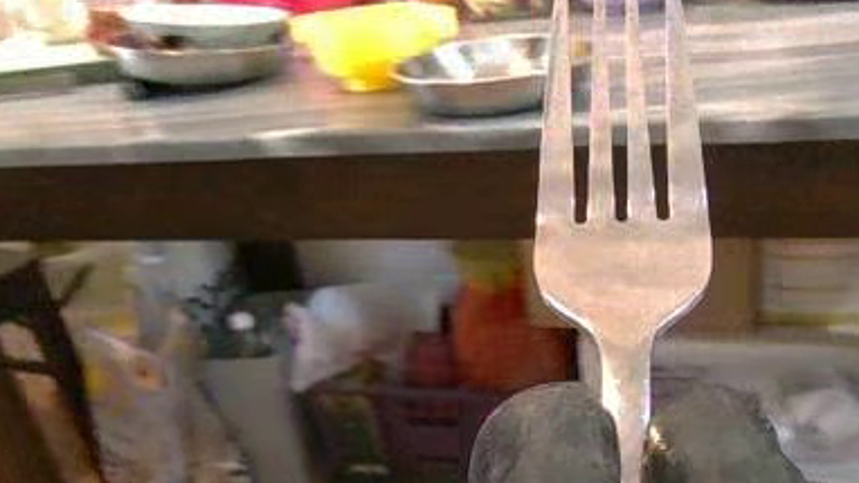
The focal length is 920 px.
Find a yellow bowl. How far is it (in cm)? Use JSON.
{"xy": [358, 43], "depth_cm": 73.6}
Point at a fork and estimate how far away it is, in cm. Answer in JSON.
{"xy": [628, 268], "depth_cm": 12.0}
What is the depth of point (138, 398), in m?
1.23
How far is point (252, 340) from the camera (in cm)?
138.4
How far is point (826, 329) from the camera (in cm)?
117.7
